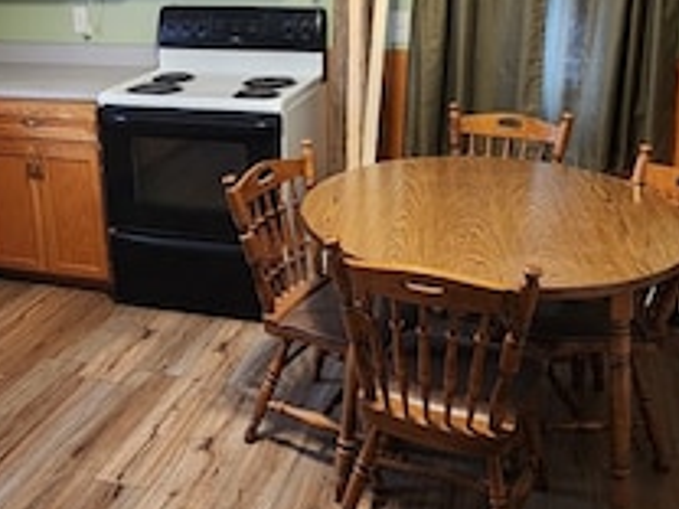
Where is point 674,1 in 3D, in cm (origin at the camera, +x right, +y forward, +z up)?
(120, 313, 93)

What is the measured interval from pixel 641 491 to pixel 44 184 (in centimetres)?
245

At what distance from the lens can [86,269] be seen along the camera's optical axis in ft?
11.5

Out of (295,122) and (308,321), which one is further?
(295,122)

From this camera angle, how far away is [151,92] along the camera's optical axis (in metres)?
3.20

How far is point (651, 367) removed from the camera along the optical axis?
3117 millimetres

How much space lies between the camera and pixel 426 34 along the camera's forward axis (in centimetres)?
331

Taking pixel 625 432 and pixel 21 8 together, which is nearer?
pixel 625 432

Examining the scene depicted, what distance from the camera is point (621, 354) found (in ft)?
7.02

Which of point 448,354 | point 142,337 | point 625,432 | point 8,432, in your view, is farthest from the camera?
point 142,337

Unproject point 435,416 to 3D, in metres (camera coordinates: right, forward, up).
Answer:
(0.21, 1.98, -0.36)

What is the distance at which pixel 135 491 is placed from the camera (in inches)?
93.4

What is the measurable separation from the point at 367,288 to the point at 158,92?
1756 millimetres

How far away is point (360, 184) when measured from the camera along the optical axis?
2540 mm

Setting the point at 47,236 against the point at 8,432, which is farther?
the point at 47,236

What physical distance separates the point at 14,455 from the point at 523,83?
2283 mm

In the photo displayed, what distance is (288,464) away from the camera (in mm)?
2511

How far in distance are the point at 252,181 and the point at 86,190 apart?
4.07 feet

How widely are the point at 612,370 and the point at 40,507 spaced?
1552 millimetres

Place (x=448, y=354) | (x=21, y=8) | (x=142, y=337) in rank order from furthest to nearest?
1. (x=21, y=8)
2. (x=142, y=337)
3. (x=448, y=354)

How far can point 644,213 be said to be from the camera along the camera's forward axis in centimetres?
232

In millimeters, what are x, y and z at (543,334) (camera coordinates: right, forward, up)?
(507, 2213, -196)

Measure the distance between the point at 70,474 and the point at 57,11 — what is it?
7.49ft
